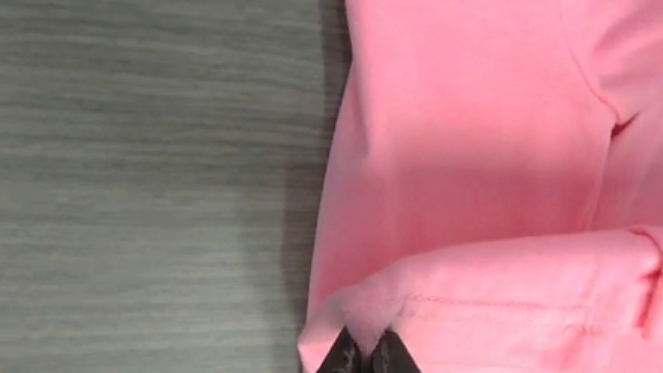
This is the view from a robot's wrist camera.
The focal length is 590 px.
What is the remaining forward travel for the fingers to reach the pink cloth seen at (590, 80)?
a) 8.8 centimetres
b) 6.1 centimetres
a

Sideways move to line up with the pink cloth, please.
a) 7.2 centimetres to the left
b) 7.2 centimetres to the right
b

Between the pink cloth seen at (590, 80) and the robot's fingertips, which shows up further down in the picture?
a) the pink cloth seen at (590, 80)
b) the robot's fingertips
b

